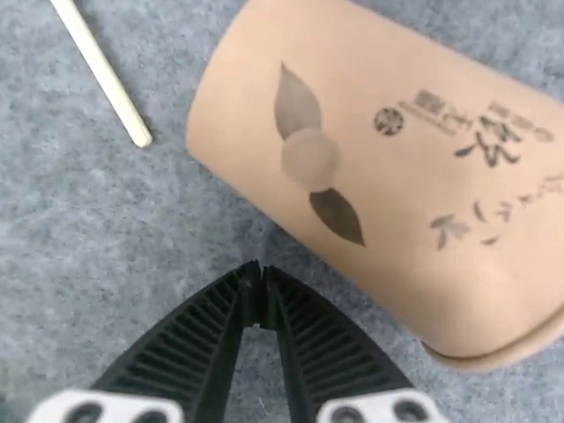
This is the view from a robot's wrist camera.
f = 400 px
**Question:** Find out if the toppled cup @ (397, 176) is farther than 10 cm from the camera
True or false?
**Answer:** False

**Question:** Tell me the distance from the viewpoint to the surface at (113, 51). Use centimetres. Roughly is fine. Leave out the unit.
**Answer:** 13

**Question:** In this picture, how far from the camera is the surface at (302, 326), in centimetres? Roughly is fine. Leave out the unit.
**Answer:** 10

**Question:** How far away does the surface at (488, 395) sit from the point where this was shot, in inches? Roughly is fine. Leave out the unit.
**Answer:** 6

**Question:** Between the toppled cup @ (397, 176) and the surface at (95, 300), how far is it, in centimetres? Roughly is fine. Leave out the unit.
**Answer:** 10

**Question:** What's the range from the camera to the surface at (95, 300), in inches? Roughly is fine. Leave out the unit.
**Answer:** 5

